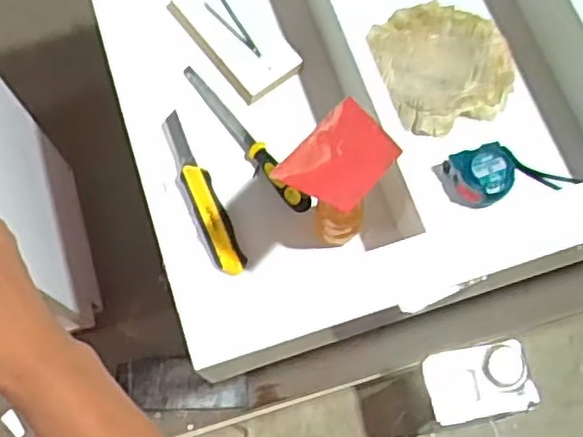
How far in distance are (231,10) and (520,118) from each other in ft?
1.324

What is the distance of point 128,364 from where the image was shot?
121.6 cm

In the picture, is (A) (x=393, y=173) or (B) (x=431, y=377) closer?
(A) (x=393, y=173)

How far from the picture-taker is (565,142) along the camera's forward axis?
89.0 centimetres

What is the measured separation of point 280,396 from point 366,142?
2.200 ft

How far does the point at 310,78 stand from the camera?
914 millimetres

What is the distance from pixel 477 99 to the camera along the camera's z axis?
915mm

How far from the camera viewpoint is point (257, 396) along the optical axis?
4.031 feet

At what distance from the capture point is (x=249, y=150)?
2.920ft

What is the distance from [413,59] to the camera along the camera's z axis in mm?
935

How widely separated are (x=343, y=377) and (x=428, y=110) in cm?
52.3

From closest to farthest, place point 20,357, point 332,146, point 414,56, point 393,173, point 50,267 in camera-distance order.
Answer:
1. point 20,357
2. point 332,146
3. point 393,173
4. point 414,56
5. point 50,267

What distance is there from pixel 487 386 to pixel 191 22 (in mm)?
692

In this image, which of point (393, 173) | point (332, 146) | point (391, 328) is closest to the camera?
point (332, 146)

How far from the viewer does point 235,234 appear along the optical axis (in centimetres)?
87.1

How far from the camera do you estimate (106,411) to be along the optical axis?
1.177 ft

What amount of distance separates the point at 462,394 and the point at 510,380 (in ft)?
0.256

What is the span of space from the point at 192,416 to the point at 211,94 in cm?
58.4

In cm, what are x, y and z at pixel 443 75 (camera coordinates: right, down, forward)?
(19.3, -18.2, 91.4)

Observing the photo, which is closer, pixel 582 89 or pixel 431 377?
pixel 582 89

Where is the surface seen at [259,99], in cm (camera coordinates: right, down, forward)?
(-4.1, -15.4, 92.1)

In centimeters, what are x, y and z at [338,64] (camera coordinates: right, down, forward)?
(5.7, -18.6, 86.2)

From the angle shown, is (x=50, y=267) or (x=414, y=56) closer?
(x=414, y=56)
